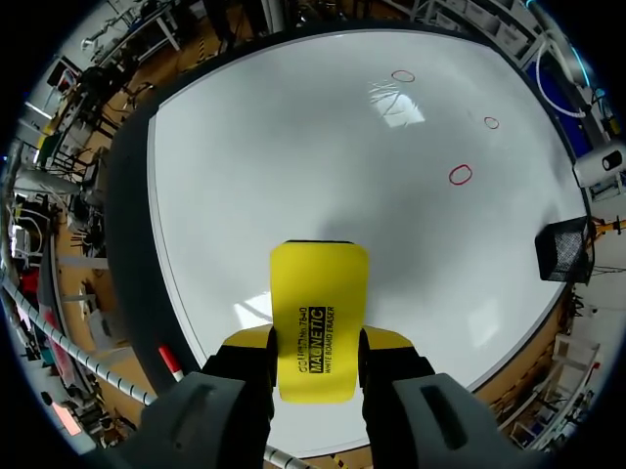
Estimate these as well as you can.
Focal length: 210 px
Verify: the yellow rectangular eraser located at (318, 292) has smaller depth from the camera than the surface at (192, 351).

Yes

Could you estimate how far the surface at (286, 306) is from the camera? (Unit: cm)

That's 9.5 centimeters.

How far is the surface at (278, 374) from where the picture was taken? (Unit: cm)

Its depth is about 9.4 centimeters.

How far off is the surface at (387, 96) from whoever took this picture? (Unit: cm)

19.9 centimeters, roughly.

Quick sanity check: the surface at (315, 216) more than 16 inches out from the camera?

No

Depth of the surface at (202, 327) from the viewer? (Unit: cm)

Maybe 18.3 centimeters.

